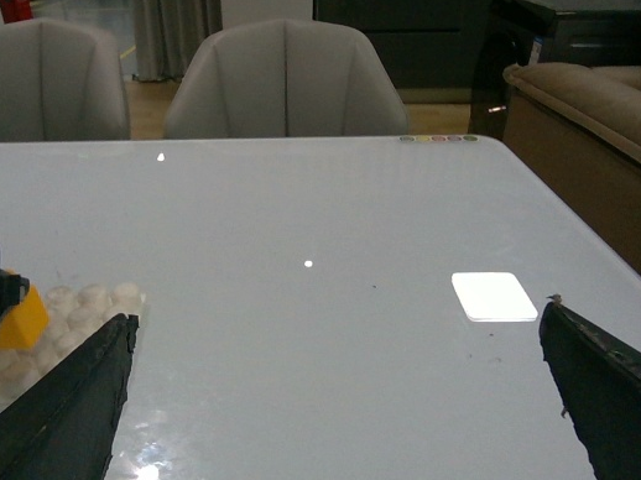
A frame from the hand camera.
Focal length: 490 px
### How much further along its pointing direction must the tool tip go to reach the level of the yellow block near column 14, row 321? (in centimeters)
19.5 centimeters.

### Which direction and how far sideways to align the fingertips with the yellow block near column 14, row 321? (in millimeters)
Left 202 millimeters.

